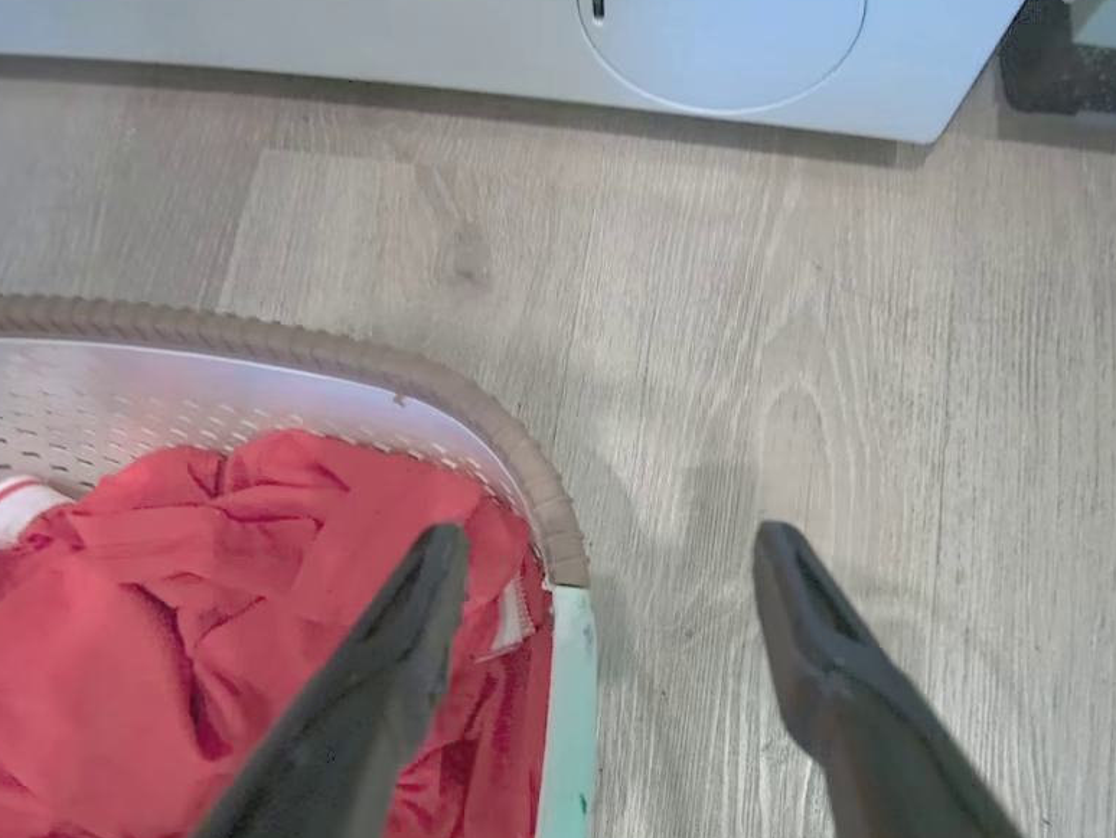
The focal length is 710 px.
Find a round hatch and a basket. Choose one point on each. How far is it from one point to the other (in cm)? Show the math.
Round hatch: pixel (723, 3), depth ≈ 26.4 cm
Basket: pixel (111, 316), depth ≈ 21.0 cm
Offset across the image ≈ 22.9 cm
Depth offset = 26.4 - 21.0 = 5.4 cm
Distance = sqrt(offset across the image^2 + depth offset^2) = sqrt(22.9^2 + 5.4^2) = 23.5 cm
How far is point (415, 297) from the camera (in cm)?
35.6
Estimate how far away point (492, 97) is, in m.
0.377
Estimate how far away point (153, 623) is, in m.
0.254
